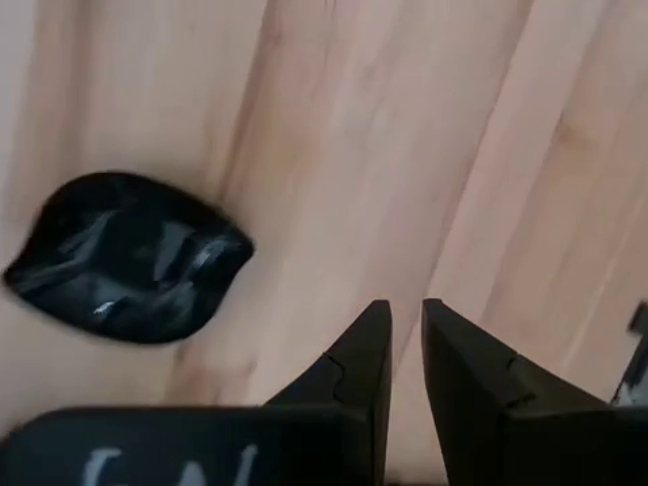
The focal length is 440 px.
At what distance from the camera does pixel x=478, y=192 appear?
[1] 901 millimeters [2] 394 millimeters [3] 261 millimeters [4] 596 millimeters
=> 3
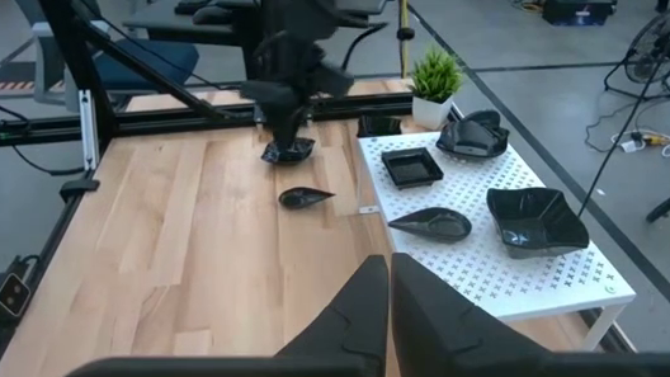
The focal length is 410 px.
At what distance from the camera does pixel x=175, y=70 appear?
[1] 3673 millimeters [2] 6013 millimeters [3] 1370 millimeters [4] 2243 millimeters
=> 3
